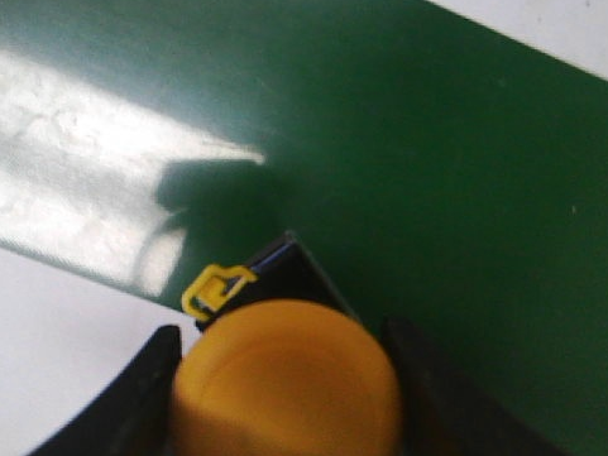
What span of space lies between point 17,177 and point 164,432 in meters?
0.16

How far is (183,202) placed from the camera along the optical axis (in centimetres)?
23.1

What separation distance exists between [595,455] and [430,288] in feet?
0.32

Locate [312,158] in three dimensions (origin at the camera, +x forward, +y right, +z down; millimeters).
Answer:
(236, 3, -26)

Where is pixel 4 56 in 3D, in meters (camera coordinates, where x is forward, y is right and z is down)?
(0.218, -0.107, -0.062)

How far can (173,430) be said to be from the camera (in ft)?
0.30

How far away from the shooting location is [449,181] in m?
0.24

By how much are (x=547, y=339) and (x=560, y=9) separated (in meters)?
0.17

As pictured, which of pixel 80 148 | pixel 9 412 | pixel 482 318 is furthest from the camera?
pixel 9 412

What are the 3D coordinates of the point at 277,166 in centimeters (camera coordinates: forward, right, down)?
(23.4, -1.0, -2.3)

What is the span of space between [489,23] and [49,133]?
0.21m

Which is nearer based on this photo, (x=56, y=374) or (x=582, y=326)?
(x=582, y=326)

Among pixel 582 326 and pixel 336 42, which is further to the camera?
pixel 582 326

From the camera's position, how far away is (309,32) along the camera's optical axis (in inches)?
9.10

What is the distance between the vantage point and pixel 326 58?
0.764 feet

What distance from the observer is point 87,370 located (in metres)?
0.30

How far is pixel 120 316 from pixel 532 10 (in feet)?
0.83

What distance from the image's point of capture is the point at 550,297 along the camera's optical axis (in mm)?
253

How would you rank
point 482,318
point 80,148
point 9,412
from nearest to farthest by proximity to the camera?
point 80,148
point 482,318
point 9,412

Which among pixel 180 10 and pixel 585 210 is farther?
pixel 585 210

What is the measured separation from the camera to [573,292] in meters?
0.25

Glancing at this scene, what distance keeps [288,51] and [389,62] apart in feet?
0.13

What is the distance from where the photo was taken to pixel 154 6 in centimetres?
22.3
